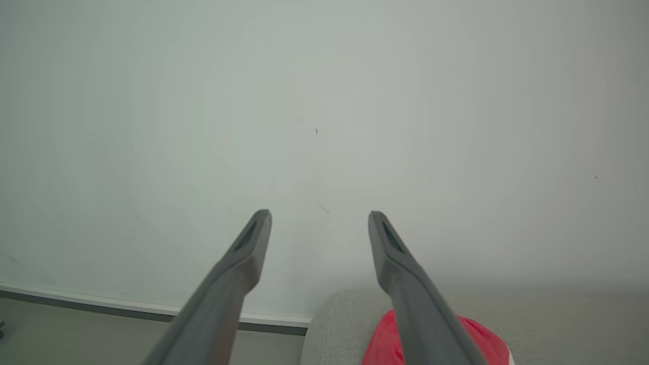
**Question:** Find the depth of point (541, 339). Measure in cm.
**Answer:** Depth: 36.8 cm.

**Question:** Can you tell how far point (171, 257) is from the camera (cm)?
**Answer:** It's 61.2 cm away.

**Question:** Report the depth value at point (573, 239). Measure in cm.
**Answer:** Close to 54.5 cm.

**Question:** quick q: point (220, 62) farther from cam than point (310, 170)?
**Answer:** No

**Question:** the depth at point (345, 317) (cm)?
**Answer:** Maybe 41.4 cm.

**Question:** How much is the distance from point (345, 317) to point (573, 239) (cm)?
**Answer:** Around 56.1 cm.

**Question:** Report the depth value at point (435, 134). Measure in cm.
**Answer:** Approximately 45.1 cm.

**Question:** Estimate how far point (220, 62) lies from point (435, 134) in the physical scene. Measure in cm.
**Answer:** I get 39.2 cm.

